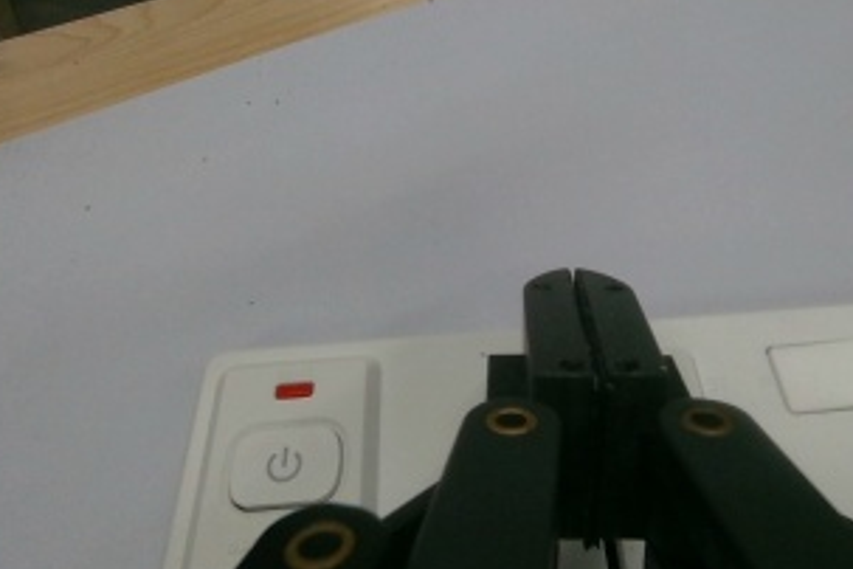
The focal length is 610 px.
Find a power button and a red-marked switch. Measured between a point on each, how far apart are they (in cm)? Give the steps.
Power button: pixel (288, 457), depth: about 10.0 cm
Red-marked switch: pixel (291, 390), depth: about 10.8 cm
Gap across the image: about 1.0 cm
Depth gap = 10.8 - 10.0 = 0.8 cm
Total distance = sqrt(gap across the image^2 + depth gap^2) = sqrt(1.0^2 + 0.8^2) = 1.3 cm
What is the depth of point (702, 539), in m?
0.061
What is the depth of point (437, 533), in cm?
5.5
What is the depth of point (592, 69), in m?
0.204
